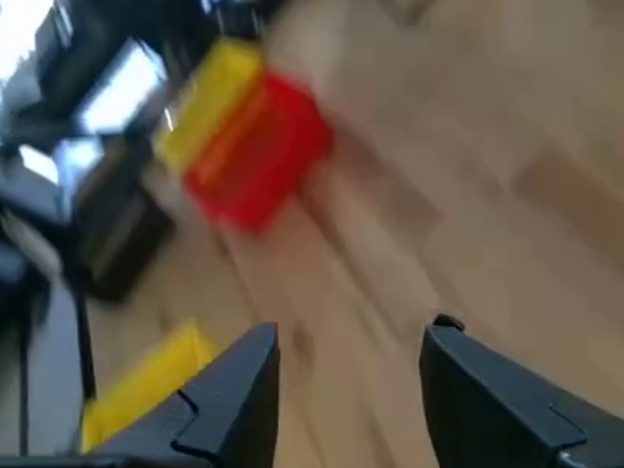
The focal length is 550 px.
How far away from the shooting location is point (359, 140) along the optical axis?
510 mm

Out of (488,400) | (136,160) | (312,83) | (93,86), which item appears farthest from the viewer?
(93,86)

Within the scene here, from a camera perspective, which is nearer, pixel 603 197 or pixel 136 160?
pixel 603 197

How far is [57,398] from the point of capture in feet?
2.09

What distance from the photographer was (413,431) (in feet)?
1.13

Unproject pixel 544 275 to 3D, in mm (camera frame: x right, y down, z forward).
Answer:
(145, 26, 340)

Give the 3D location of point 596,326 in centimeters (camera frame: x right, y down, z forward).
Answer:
(16.0, 5.2, 30.7)

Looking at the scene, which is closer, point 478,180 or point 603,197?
point 603,197

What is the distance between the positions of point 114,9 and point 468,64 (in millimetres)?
751

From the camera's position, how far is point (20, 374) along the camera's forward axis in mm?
730

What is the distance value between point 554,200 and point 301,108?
0.23 m

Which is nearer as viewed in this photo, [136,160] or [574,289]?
[574,289]

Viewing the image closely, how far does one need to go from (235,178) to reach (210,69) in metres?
0.15

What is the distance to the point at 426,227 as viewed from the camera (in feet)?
1.36

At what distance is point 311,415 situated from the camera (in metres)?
0.40

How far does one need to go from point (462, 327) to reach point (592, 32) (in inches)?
9.43

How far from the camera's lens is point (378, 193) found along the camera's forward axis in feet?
1.52

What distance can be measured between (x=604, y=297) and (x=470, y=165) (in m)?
0.14

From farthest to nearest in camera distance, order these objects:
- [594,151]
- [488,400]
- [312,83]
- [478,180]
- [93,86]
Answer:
[93,86], [312,83], [478,180], [594,151], [488,400]

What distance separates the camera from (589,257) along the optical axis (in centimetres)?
32.9

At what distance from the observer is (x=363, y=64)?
566 mm

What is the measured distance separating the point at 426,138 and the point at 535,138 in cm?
9.3

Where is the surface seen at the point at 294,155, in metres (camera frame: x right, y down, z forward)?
(-0.017, -0.074, 0.514)
